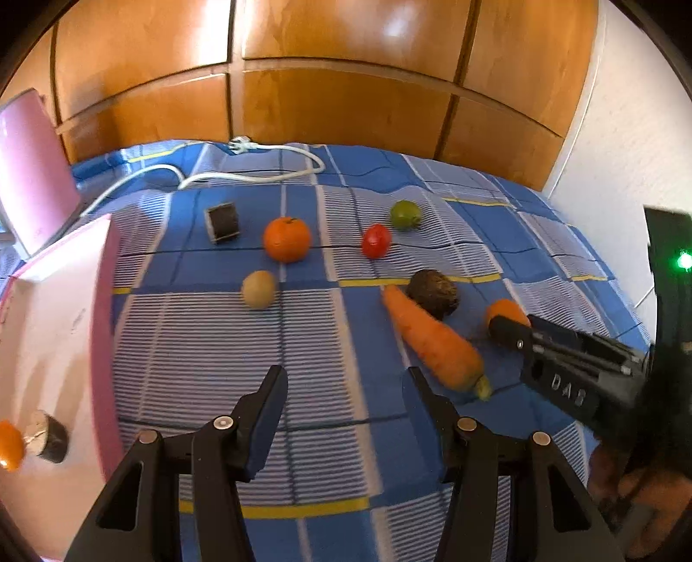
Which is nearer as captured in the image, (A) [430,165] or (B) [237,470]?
(B) [237,470]

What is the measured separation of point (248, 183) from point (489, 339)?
279 millimetres

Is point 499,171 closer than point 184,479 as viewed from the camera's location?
No

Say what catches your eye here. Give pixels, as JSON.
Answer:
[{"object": "dark cylinder", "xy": [46, 437]}, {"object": "small orange fruit", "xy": [9, 445]}, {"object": "pink kettle", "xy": [30, 173]}, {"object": "pink-rimmed white tray", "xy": [52, 329]}]

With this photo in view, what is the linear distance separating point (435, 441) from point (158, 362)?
0.535 feet

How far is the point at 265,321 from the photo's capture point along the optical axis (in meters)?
0.174

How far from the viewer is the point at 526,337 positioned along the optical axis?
5.00 inches

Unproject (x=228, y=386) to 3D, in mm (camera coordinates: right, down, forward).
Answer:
(-67, 50, 139)

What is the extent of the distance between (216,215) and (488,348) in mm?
244

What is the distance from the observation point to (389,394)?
0.492 feet

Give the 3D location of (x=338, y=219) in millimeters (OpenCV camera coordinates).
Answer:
(-5, -80, 254)

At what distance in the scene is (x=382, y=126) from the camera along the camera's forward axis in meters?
0.389

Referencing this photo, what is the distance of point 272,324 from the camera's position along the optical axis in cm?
17.3

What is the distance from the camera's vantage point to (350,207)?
0.267 meters

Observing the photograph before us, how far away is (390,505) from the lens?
105 millimetres

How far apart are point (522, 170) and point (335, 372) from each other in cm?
65.7

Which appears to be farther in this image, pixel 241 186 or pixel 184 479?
pixel 241 186

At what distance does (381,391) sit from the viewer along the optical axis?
0.494ft
